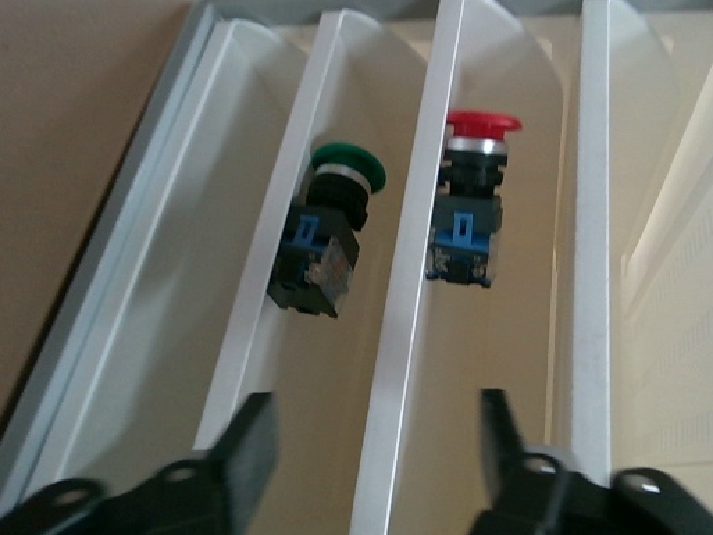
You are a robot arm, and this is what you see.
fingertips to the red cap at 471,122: 36mm to the right, 95mm up, 81mm forward
